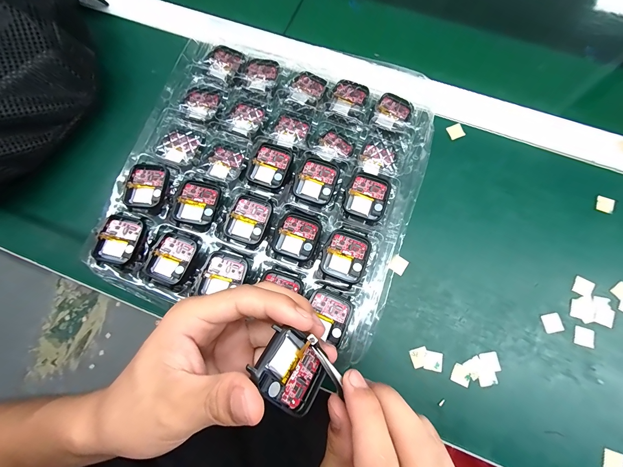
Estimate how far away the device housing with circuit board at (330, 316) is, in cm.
22.4
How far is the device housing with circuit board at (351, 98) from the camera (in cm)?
28.4
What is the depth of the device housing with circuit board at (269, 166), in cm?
26.3
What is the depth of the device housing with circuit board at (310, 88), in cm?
28.8
